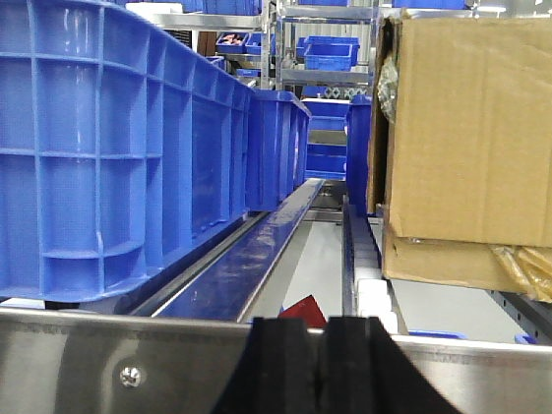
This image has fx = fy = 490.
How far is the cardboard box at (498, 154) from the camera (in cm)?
34.2
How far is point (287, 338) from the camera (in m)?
0.10
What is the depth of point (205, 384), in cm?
20.0
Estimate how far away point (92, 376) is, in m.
0.19
